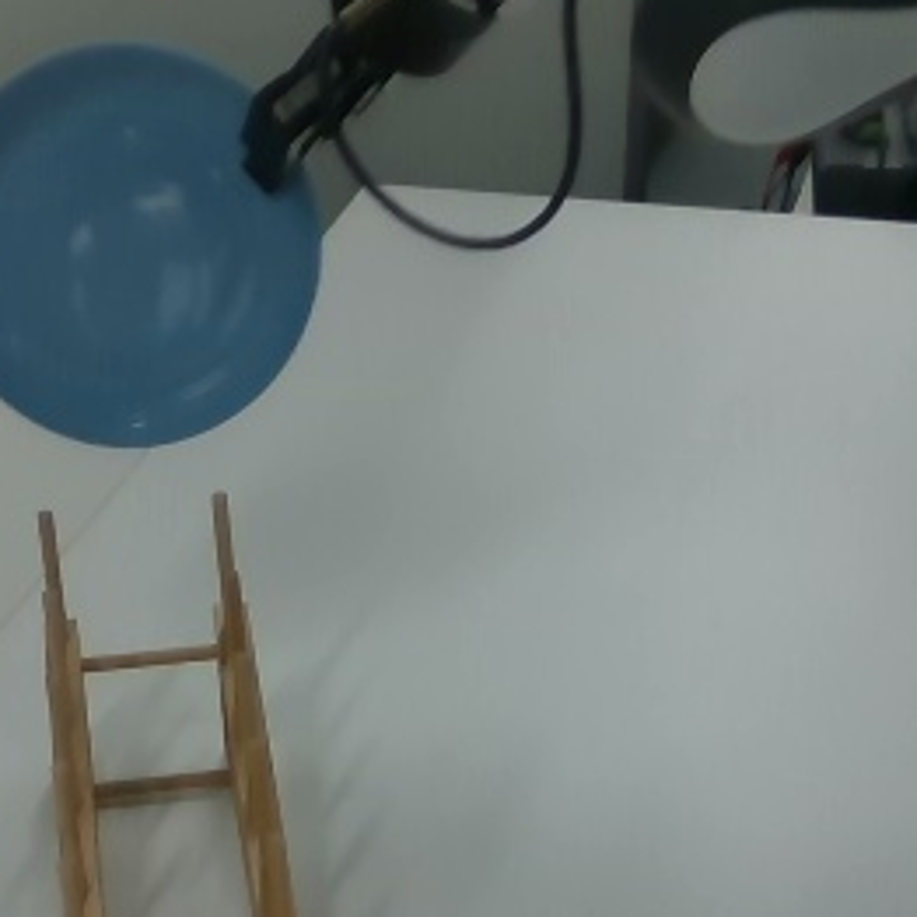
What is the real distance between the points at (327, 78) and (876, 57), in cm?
26.2
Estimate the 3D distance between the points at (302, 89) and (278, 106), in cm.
1.4
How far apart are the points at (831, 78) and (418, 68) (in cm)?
20.9
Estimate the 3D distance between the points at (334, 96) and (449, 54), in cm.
5.8
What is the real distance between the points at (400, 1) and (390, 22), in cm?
1.2
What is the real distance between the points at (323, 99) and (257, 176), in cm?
8.3
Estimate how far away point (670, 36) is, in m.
0.82
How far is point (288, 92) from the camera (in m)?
0.97
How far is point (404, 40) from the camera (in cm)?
94.1
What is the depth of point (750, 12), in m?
0.80
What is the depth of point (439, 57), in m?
0.95
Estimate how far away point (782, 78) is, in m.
0.81
